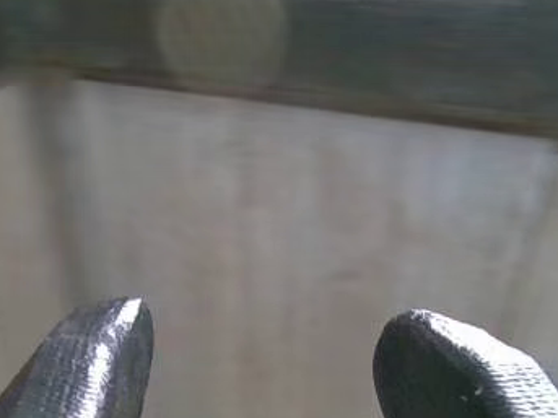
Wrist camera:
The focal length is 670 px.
<question>Range to point (215, 249)? In centimeters, please. No need to be exact. Digits only.</question>
<answer>60</answer>
<question>Range to point (109, 383)? In centimeters, please. No need to be exact. Digits only.</question>
<answer>7</answer>
<question>Range to point (519, 300)? In centimeters, please. No need to be exact. Digits only.</question>
<answer>51</answer>
<question>Range to point (119, 184)? In centimeters, please. No need to be exact. Digits only.</question>
<answer>60</answer>
<question>Range to point (244, 394)? In centimeters, please. No need to be exact. Digits only.</question>
<answer>69</answer>
